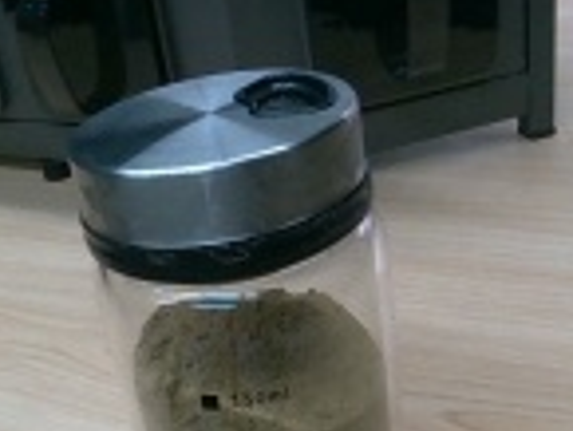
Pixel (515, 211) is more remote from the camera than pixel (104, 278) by 178 mm.
